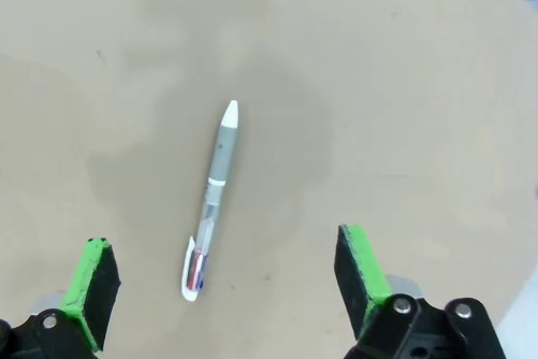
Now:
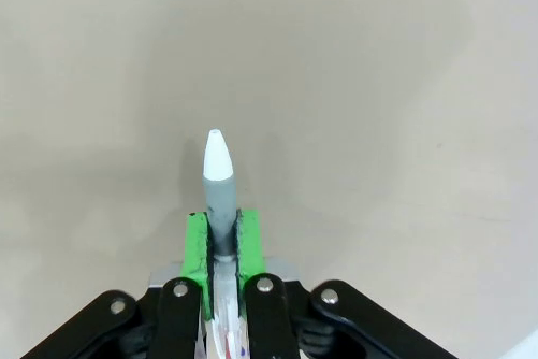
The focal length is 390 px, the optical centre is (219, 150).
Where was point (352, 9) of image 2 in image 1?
[263, 49]
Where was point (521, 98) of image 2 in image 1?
[398, 81]
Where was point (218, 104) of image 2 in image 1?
[195, 120]
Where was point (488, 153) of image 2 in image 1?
[387, 125]
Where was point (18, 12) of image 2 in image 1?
[69, 76]
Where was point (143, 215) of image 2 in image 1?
[156, 210]
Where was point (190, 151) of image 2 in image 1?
[182, 155]
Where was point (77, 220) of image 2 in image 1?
[109, 223]
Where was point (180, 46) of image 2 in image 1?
[168, 87]
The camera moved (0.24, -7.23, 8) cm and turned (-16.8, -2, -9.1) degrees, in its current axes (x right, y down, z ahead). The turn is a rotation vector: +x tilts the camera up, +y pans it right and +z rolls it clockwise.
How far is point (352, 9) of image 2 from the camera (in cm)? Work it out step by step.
In image 1: (263, 49)
Lens distortion: too large to triangulate
Estimated depth: about 12.8 cm
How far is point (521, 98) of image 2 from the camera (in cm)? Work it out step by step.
In image 1: (398, 81)
Lens distortion: too large to triangulate
Estimated depth: about 14.5 cm
